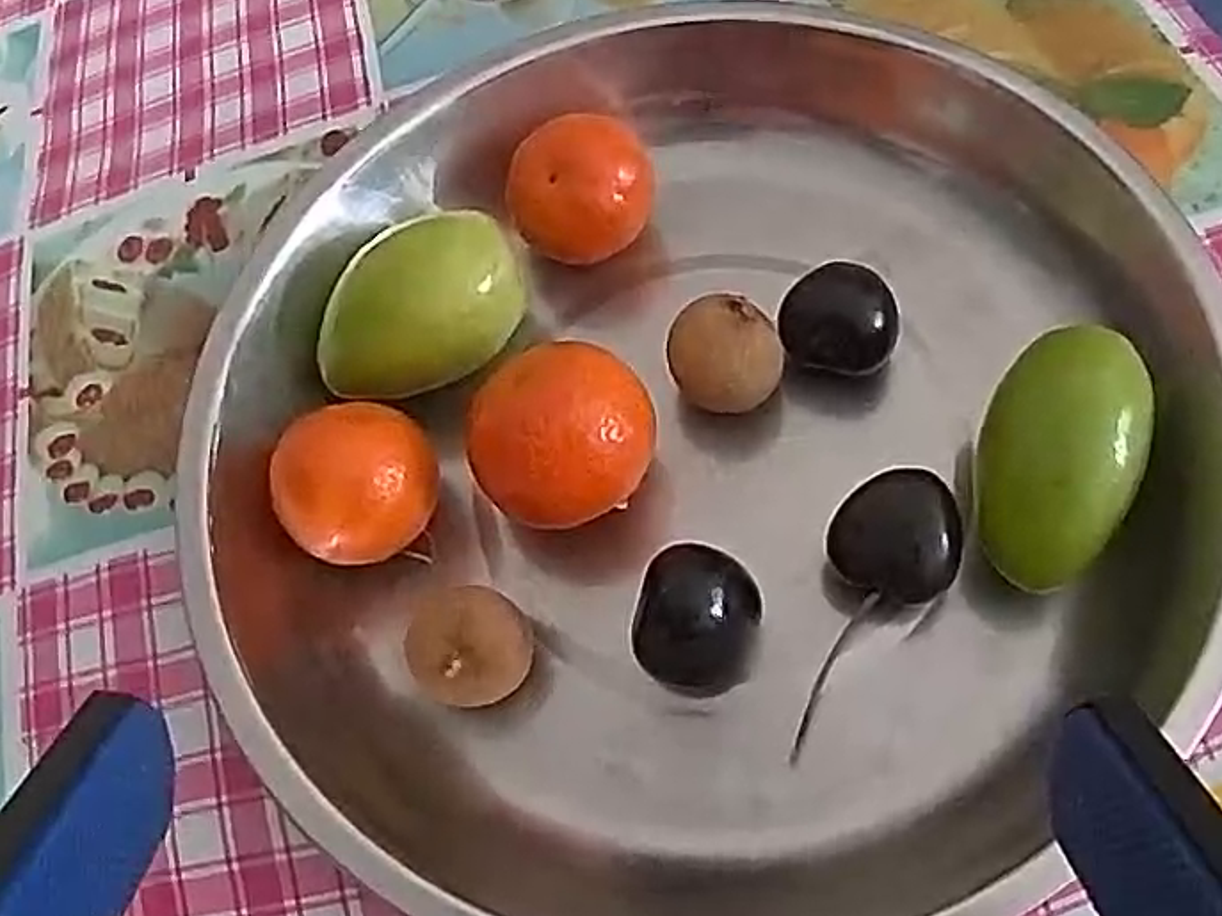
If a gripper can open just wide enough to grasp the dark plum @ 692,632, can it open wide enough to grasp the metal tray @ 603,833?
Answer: no
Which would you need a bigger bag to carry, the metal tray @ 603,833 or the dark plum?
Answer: the metal tray
